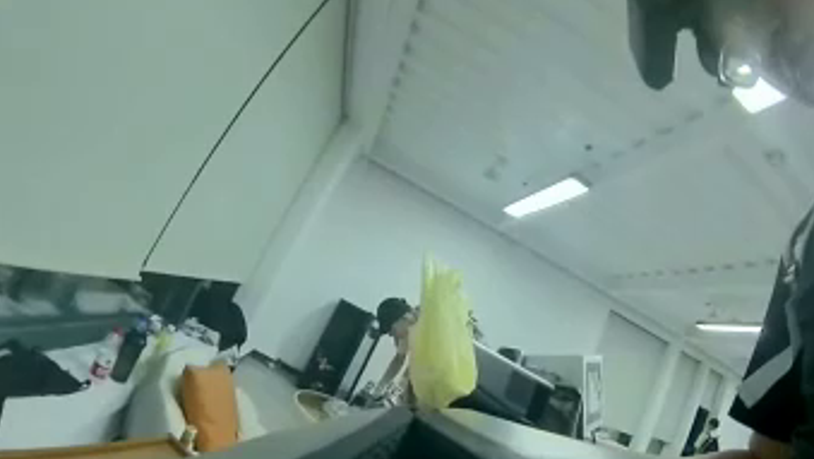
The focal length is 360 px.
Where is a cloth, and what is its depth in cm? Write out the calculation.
Position in the image: (445, 335)
Edges: (409, 334), (471, 334)
Span in the image = 471 - 409 = 62 px
True span ≈ 3.3 cm
Distance = focal length * true span / span in the image = 360 * 3.3 / 62 = 19.2 cm
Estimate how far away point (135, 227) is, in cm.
110.1
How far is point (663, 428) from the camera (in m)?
4.441
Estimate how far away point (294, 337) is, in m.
3.634
